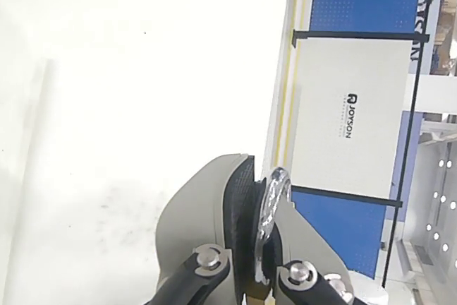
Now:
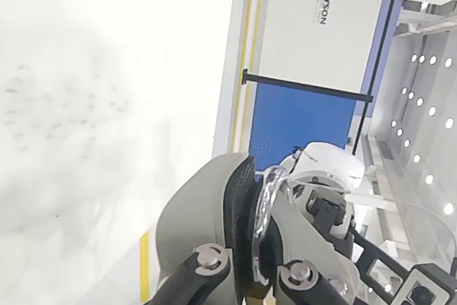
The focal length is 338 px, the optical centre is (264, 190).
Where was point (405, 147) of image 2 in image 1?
[444, 252]
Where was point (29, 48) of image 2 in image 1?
[121, 175]
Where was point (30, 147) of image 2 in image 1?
[109, 249]
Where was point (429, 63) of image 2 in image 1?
out of view
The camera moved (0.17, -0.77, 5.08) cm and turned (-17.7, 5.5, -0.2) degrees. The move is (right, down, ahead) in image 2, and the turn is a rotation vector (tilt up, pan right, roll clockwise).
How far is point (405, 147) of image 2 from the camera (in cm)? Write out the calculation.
Same point in image 1: (444, 252)
Lens distortion: small
With the camera's turn undone = (444, 252) rotated by (17.7, -5.5, 0.2) degrees = (403, 147)
Parallax in x = 403 − 405 = -2 px, too small to triangulate
Estimated depth ≈ 1036.8 cm
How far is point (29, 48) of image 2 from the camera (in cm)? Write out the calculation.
Same point in image 1: (121, 175)
Lens distortion: too large to triangulate
Estimated depth ≈ 22.1 cm
